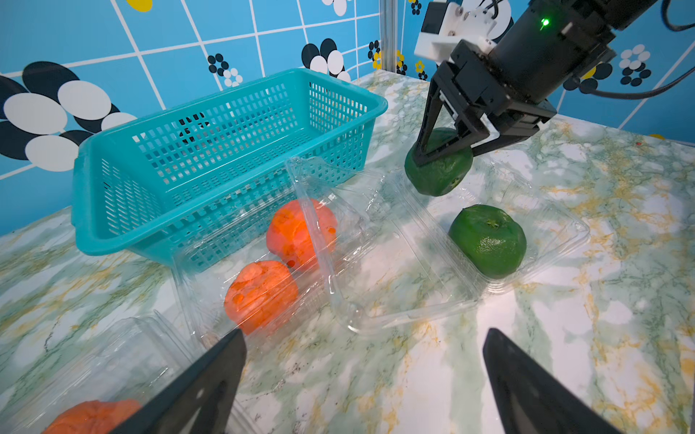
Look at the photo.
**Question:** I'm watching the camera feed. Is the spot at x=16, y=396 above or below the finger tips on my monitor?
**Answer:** below

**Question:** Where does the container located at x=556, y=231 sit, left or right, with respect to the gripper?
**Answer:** right

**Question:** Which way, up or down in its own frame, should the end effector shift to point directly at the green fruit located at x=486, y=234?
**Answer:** down

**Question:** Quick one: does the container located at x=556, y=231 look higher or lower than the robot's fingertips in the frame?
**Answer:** higher

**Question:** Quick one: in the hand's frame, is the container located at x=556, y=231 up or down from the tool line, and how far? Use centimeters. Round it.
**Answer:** down: 8 centimeters

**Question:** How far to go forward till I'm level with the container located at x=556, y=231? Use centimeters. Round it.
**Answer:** 19 centimeters

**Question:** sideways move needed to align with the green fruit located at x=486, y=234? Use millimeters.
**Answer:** right: 126 millimeters

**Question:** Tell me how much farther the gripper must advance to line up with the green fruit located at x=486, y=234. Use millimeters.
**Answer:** 141 millimeters

